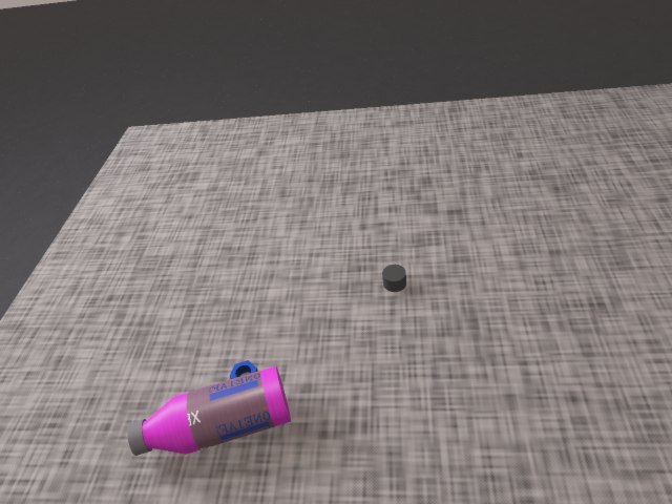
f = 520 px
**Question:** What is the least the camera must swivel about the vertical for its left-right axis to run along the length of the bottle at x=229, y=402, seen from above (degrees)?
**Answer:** 15 deg

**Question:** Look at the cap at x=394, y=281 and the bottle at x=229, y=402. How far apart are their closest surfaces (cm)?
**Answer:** 16.7 centimetres

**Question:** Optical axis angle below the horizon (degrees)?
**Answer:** 43 deg

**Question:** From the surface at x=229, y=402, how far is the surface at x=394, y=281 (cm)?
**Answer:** 23.2 centimetres

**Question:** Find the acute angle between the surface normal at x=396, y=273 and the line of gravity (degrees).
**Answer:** 1 deg

